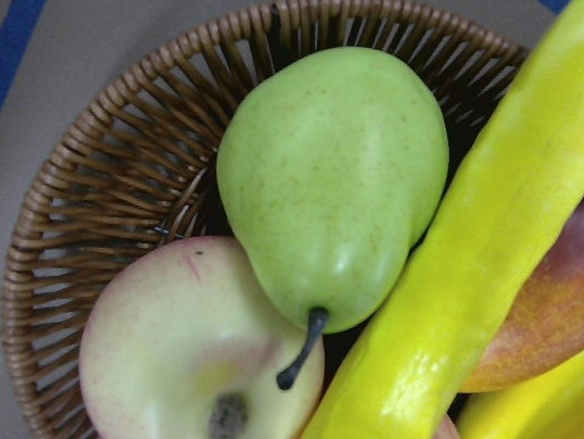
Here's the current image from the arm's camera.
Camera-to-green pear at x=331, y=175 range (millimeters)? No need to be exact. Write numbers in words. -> One hundred thirty millimetres
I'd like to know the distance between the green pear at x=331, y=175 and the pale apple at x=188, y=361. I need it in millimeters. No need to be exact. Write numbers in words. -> Sixty-six millimetres
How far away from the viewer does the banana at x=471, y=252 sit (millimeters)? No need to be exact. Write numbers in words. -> One hundred forty-six millimetres
